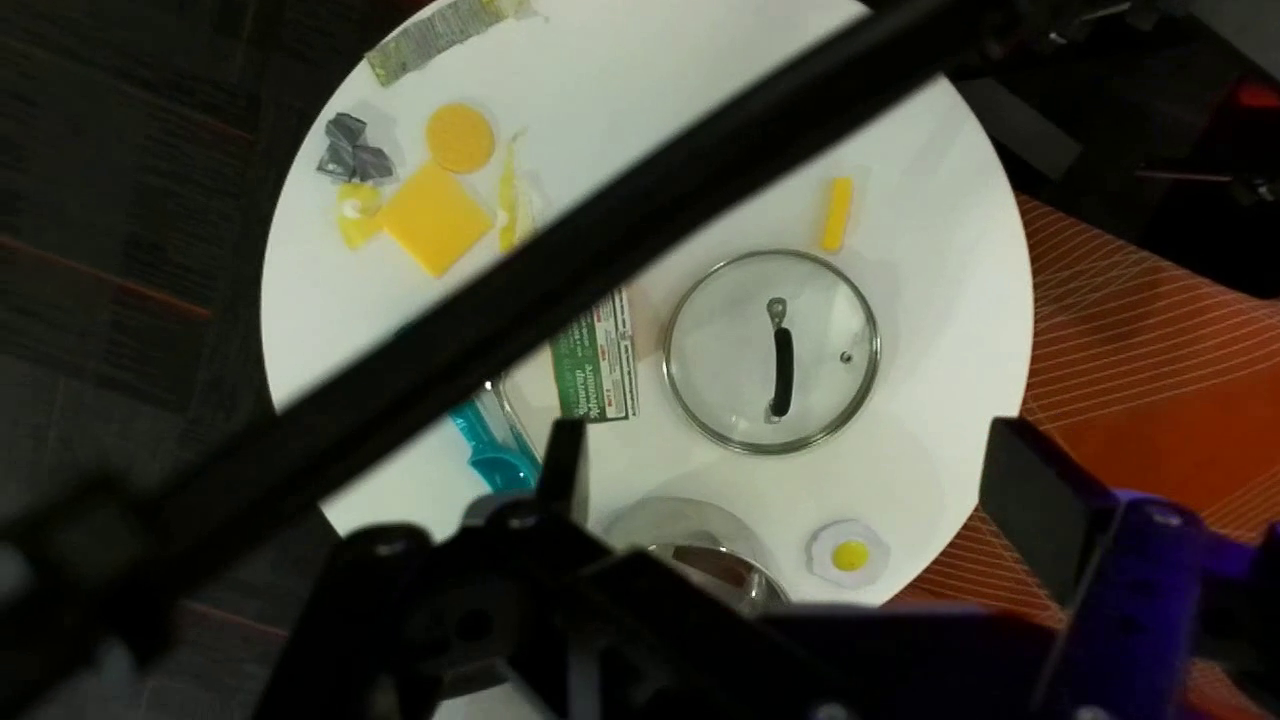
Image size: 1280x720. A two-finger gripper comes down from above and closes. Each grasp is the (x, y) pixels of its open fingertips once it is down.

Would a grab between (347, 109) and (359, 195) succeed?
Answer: No

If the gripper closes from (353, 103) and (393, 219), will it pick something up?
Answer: No

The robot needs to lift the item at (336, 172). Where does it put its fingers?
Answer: [[332, 108], [371, 224]]

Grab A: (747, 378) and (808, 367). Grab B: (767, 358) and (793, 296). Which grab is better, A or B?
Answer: A

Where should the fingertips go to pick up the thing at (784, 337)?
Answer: [[756, 366], [799, 366]]

